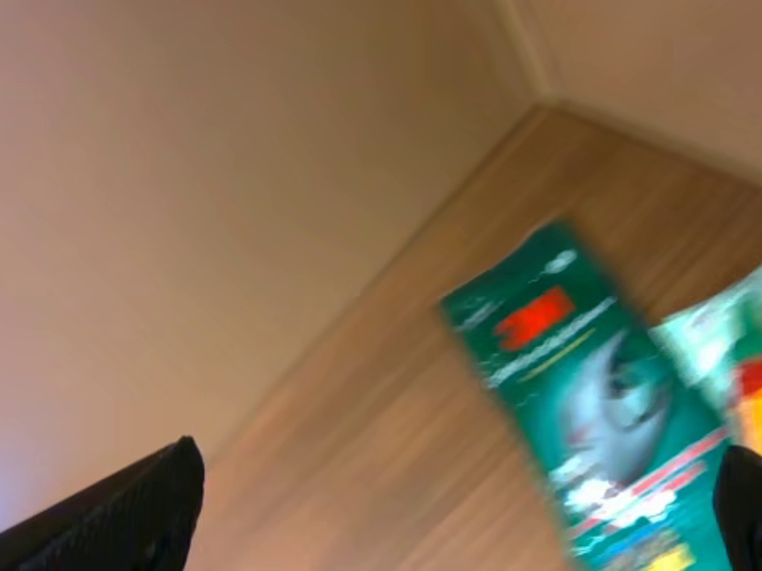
Along the tool's pointing axis, how far past the tip is the green printed packet at (622, 429), in inches? Tell me briefly. Something like 8.9 inches.
How should I move, left or right, to get my gripper in line with the green printed packet at (622, 429)? Tell me briefly. Right, as far as I can tell.
